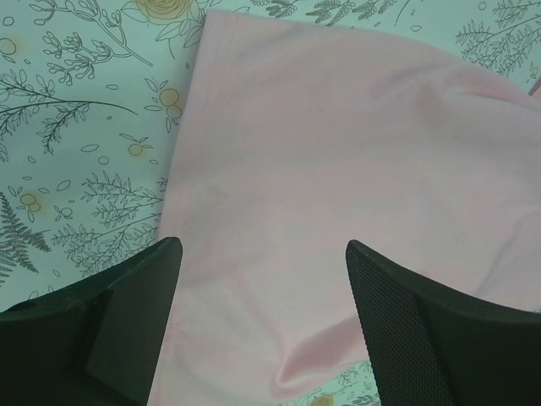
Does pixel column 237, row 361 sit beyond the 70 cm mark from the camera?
nope
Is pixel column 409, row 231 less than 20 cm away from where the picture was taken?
nope
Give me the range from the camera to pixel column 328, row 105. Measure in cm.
24.9
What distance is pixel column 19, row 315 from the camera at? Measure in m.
0.061
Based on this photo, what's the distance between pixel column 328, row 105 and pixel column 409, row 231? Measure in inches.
5.7
